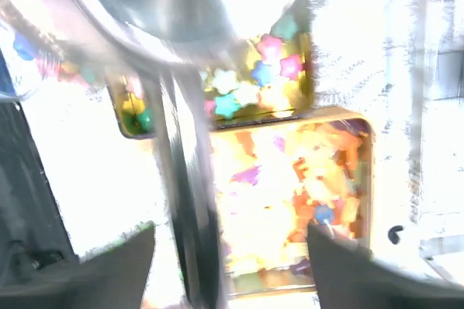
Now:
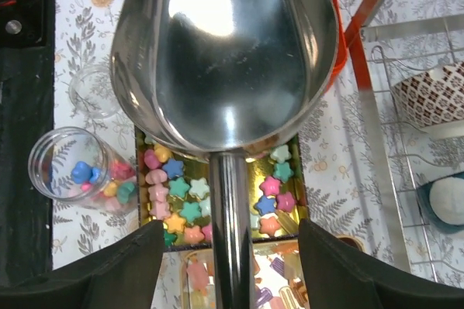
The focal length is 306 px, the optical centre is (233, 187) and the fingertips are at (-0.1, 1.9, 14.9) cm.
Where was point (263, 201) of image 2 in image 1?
[261, 69]
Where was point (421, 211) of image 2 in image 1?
[462, 78]
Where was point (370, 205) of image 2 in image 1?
[397, 67]
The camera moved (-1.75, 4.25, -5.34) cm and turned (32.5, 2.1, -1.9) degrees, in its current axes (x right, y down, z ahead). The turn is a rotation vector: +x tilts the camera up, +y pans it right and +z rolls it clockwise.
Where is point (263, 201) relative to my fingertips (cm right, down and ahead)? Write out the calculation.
Match in image 1: (261, 69)
Lens distortion: small
Without the rotation = (261, 69) rotated by (-32.5, -2.1, 1.9) degrees = (249, 250)
Parallax in y = 250 − 201 = 49 px
Pixels from centre = 250 − 187 = 63 px
Depth = (focal length × move down − pixels from centre × move ahead) / parallax = (306 × 4.25 − 63 × (-5.34)) / 49 = (1300.5 − (-336.42)) / 49 = 1636.92 / 49 = 33.4 cm
Right of the camera = (x − centre x) × depth / focal length = (263 − 233) × 33.4 / 306 = 3.3 cm
Down from the camera = (y − centre y) × depth / focal length = (201 − 187) × 33.4 / 306 = 1.5 cm
Offset = (right, down, depth) − fingertips = (3.3, 1.5, 33.4) − (-0.1, 1.9, 14.9) = (3.4, -0.4, 18.5) cm
Between the fingers? no
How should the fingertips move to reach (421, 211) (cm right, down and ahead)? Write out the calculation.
Match in image 1: (462, 78)
Lens distortion: small
Without the rotation = (462, 78) rotated by (-32.5, -2.1, 1.9) degrees = (440, 265)
Parallax in y = 265 − 211 = 54 px
Pixels from centre = 265 − 187 = 78 px
Depth = (focal length × move down − pixels from centre × move ahead) / parallax = (306 × 4.25 − 78 × (-5.34)) / 54 = (1300.5 − (-416.52)) / 54 = 1717.02 / 54 = 31.8 cm
Right of the camera ≈ 19.7 cm
Down from the camera ≈ 2.5 cm
Offset = (right, down, depth) − fingertips = (19.7, 2.5, 31.8) − (-0.1, 1.9, 14.9) = (19.8, 0.6, 16.9) cm
Between the fingers? no
